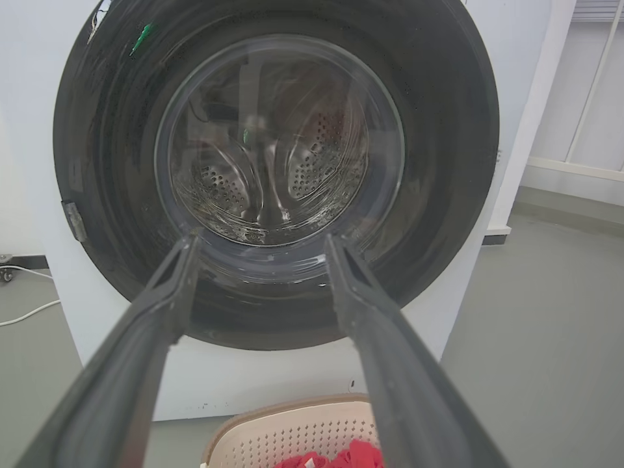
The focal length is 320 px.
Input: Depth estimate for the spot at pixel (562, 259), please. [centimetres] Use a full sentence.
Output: Looking through the camera, the spot at pixel (562, 259) is about 125.4 centimetres away.
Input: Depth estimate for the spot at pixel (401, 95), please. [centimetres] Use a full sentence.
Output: Looking through the camera, the spot at pixel (401, 95) is about 36.7 centimetres away.
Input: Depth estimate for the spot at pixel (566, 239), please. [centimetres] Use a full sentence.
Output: Looking through the camera, the spot at pixel (566, 239) is about 139.5 centimetres away.
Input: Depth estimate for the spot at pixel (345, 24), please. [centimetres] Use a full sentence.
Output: Looking through the camera, the spot at pixel (345, 24) is about 31.8 centimetres away.
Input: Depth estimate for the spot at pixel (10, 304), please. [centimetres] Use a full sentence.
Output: Looking through the camera, the spot at pixel (10, 304) is about 81.8 centimetres away.
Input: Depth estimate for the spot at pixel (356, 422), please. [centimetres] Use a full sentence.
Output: Looking through the camera, the spot at pixel (356, 422) is about 53.0 centimetres away.
